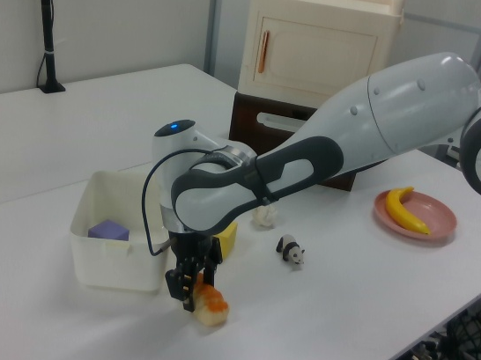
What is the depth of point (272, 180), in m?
0.695
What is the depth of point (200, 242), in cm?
92.0
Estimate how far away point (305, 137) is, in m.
0.675
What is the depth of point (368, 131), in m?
0.654
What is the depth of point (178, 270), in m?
0.933
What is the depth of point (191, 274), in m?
0.956
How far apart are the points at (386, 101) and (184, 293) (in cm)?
48.9
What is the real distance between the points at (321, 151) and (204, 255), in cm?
37.4
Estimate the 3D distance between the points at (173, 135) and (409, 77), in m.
0.345
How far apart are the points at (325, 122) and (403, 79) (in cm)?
10.2
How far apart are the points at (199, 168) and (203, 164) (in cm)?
1.5
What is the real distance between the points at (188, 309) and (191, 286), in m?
0.047
